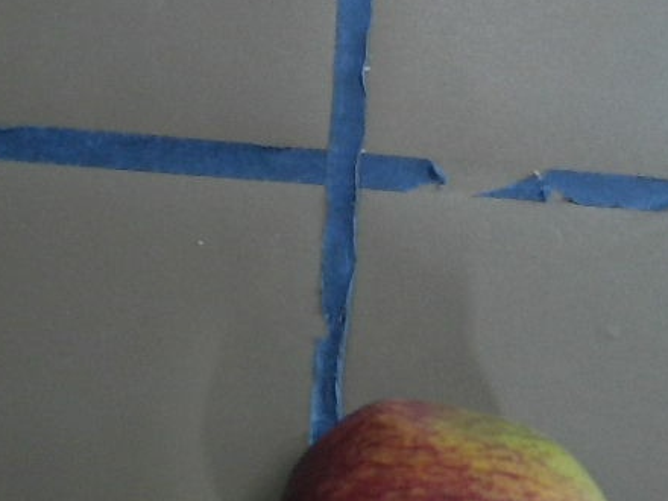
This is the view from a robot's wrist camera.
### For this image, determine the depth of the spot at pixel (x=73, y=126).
roughly 0.188 meters

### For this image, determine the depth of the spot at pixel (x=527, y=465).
roughly 0.145 meters

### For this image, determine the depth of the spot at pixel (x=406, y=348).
roughly 0.198 meters

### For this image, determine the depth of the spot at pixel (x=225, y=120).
roughly 0.192 meters

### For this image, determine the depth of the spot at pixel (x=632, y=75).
roughly 0.203 meters

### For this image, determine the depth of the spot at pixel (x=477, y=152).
roughly 0.199 meters

